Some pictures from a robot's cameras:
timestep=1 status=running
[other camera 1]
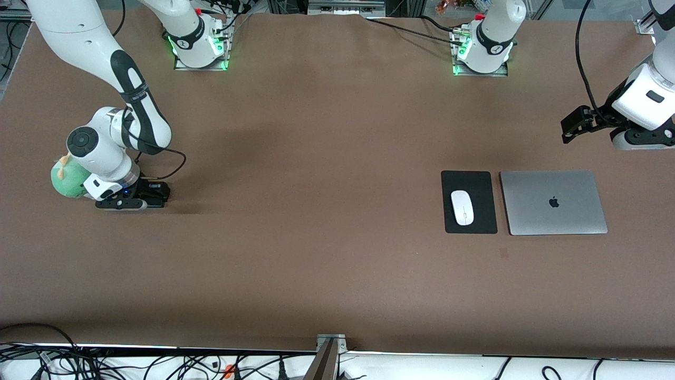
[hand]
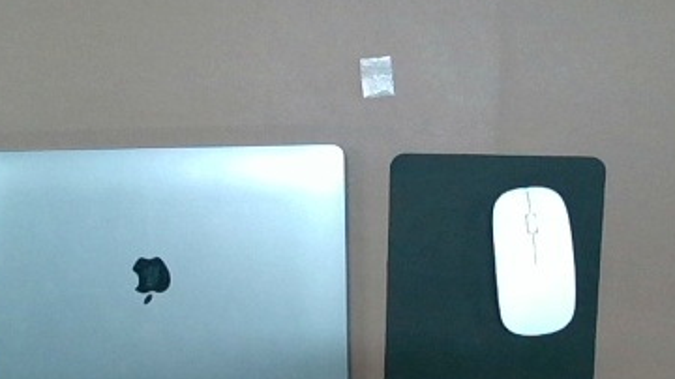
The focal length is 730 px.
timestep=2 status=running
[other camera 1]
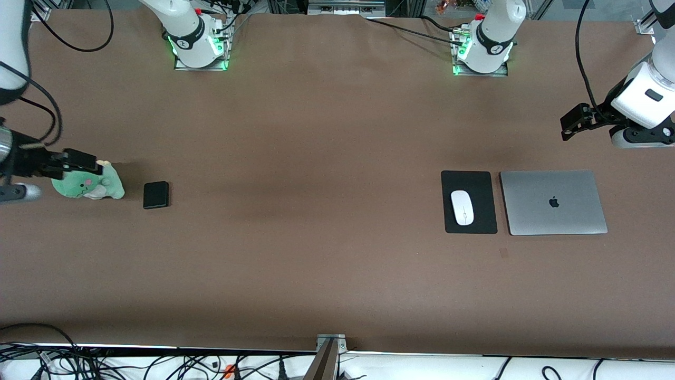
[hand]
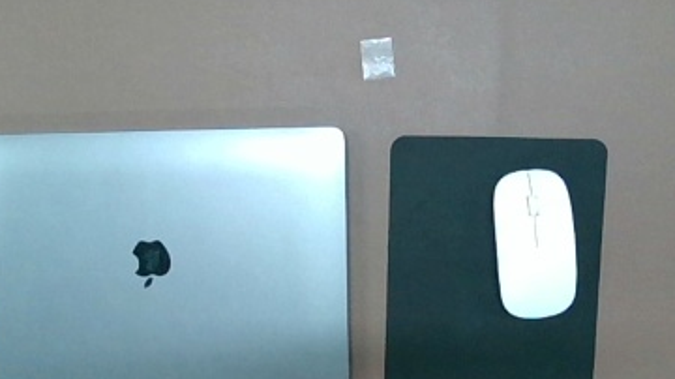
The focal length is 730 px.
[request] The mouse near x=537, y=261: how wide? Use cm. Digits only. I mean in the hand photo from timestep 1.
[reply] 5.9
